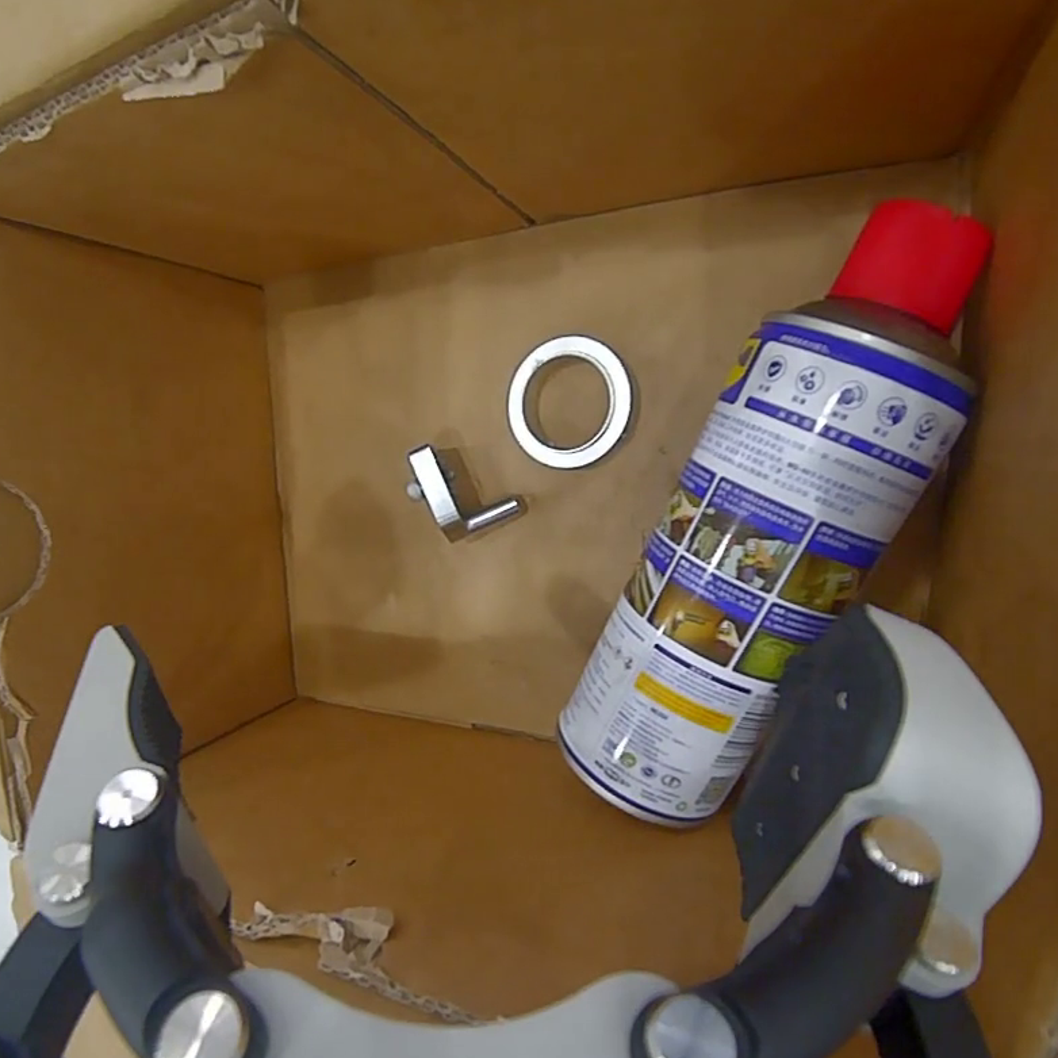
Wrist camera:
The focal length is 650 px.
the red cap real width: 3.3 centimeters
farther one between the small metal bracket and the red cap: The small metal bracket
